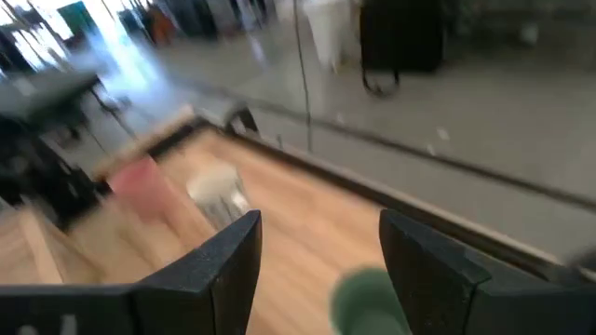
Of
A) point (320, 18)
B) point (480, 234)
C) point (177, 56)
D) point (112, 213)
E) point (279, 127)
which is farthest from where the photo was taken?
point (177, 56)

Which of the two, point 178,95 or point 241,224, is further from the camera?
point 178,95

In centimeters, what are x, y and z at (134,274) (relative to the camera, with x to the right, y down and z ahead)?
(-26.9, 17.7, 50.0)

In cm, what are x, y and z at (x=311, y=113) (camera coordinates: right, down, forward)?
(13.3, -45.7, 248.7)

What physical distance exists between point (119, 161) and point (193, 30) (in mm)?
4384

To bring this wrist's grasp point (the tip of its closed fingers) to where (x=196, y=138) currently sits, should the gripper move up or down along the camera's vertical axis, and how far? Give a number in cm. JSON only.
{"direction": "up", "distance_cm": 9.7}

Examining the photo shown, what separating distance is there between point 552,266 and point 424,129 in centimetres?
181.3

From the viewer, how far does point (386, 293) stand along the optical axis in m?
0.355

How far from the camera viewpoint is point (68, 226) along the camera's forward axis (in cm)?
62.8

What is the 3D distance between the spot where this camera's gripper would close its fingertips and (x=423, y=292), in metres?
0.041

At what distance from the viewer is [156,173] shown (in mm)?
584

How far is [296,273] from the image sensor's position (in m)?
0.444

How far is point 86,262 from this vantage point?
502 millimetres

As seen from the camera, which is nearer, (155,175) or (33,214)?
(33,214)

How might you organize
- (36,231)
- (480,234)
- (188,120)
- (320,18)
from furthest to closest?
(320,18) → (188,120) → (480,234) → (36,231)

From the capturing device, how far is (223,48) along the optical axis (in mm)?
4123

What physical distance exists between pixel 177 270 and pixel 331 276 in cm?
39.7

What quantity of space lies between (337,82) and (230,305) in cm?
289.1

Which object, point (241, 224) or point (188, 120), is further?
point (188, 120)

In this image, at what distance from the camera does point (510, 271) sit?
63mm

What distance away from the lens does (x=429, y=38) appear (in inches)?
96.35

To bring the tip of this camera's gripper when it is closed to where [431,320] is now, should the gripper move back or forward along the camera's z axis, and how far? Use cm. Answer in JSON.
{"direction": "back", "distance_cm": 3.5}

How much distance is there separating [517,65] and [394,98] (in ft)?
3.392

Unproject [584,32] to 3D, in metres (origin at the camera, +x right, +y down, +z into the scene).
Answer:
(2.328, -1.099, 2.408)

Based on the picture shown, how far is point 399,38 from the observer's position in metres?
2.505

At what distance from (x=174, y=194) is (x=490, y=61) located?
2.850 metres

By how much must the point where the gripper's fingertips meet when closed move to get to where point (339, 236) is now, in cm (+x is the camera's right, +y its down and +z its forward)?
(5.9, 9.0, 36.7)
